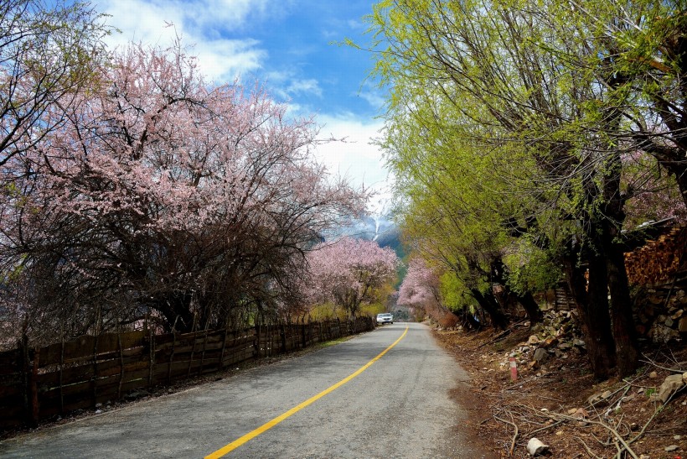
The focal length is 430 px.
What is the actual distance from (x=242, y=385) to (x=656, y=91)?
894cm

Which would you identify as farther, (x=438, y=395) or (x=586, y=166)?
(x=438, y=395)

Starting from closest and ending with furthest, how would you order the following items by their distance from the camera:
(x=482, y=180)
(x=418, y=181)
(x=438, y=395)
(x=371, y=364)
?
(x=482, y=180) < (x=438, y=395) < (x=418, y=181) < (x=371, y=364)

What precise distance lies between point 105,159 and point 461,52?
28.2ft

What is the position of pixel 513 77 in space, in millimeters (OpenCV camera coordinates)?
(2292, -2039, 5758)

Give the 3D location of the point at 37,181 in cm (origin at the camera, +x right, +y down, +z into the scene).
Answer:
(-708, -110, 991)

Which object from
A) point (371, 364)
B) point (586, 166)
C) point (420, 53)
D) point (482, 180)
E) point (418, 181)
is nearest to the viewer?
point (586, 166)

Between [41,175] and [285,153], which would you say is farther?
[285,153]

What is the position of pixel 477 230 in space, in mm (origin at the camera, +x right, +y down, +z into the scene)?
(2620, 16, 8344)

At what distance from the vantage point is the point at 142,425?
5996mm

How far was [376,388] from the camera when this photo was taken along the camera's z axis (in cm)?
908

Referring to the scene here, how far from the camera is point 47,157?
9469 mm

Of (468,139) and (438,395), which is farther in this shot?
(438,395)

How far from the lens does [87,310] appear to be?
10.6m

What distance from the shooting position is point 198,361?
11281mm

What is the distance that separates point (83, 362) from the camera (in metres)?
7.65

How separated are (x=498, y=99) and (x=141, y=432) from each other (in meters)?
6.32

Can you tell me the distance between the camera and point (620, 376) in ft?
21.3

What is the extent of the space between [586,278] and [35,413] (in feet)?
42.0

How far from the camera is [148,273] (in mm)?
11422

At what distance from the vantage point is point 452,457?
15.5 ft

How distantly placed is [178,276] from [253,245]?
288cm

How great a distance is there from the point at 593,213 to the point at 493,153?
2.00 metres
